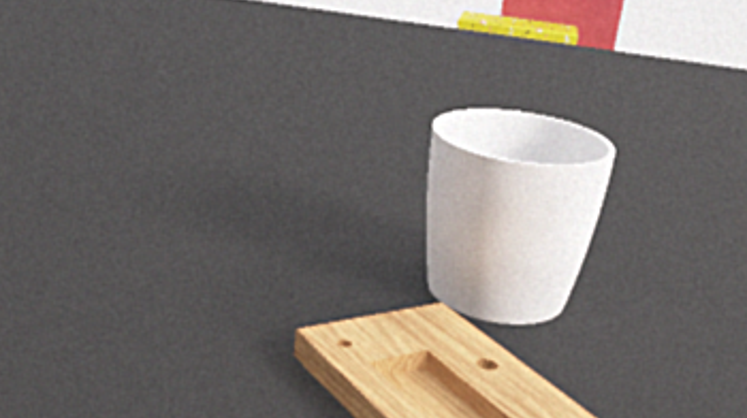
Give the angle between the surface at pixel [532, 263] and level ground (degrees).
83°
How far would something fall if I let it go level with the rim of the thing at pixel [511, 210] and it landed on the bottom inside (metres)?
0.078 m
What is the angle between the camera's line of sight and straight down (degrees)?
69°
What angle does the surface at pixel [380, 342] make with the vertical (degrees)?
90°
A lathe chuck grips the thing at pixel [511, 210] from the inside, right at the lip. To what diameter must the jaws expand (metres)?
0.086 m
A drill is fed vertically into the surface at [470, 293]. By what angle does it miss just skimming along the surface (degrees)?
10°
